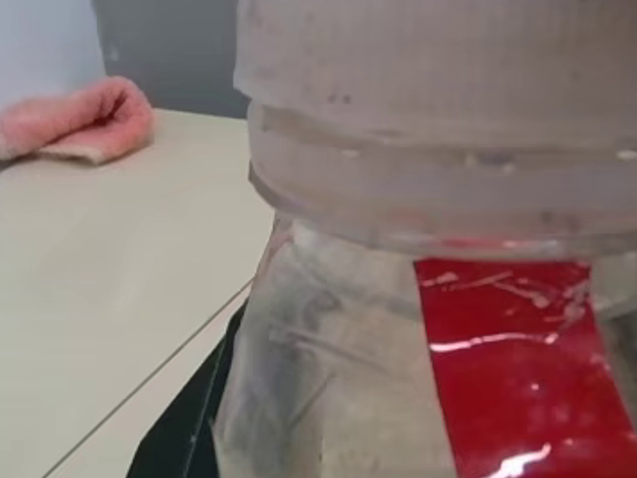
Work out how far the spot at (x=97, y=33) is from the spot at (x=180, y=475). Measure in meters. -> 0.801 meters
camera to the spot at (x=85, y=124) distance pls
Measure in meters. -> 0.632 meters
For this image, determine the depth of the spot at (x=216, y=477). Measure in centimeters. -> 6.4 centimeters
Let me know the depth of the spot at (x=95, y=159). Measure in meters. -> 0.591 meters
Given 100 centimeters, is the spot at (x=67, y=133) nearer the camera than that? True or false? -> True
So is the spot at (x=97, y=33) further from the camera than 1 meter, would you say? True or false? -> False
